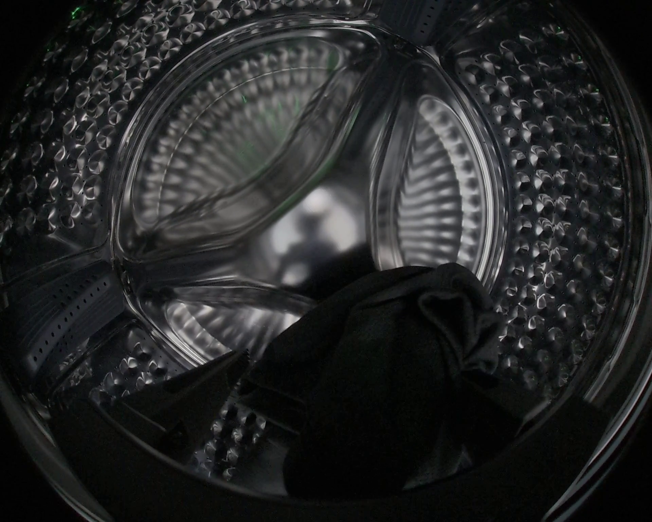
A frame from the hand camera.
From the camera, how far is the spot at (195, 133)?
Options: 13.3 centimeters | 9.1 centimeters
13.3 centimeters
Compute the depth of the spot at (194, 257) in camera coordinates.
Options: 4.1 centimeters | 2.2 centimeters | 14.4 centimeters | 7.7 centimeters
14.4 centimeters
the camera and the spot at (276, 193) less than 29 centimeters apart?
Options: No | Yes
Yes
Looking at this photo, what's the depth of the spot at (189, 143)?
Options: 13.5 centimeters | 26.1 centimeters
13.5 centimeters
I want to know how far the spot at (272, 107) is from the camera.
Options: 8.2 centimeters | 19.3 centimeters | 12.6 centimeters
12.6 centimeters
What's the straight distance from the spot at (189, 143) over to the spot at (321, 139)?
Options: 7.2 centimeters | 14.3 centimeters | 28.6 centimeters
14.3 centimeters
